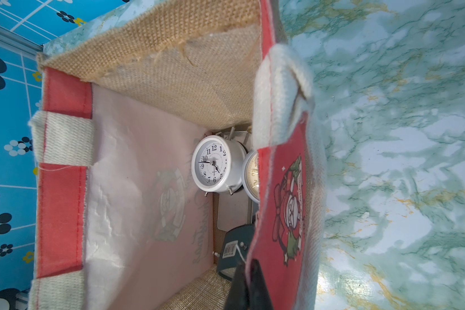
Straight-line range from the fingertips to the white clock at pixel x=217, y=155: twenty-one centimetres.
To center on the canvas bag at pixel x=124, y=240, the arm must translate left.
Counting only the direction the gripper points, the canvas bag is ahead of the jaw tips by eight centimetres.
